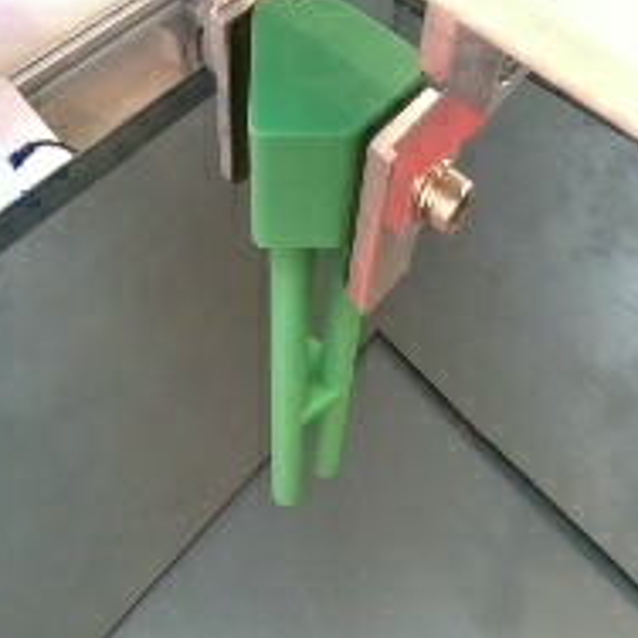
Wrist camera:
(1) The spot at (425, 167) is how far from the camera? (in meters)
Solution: 0.115 m
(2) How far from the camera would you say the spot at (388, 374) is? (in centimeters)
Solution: 48.6 cm
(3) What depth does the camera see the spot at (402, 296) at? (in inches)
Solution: 19.1 in
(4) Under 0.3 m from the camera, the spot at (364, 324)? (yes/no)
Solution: no
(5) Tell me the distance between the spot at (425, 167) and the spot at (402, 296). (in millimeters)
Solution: 373 mm
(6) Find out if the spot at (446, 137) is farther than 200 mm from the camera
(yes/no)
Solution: no
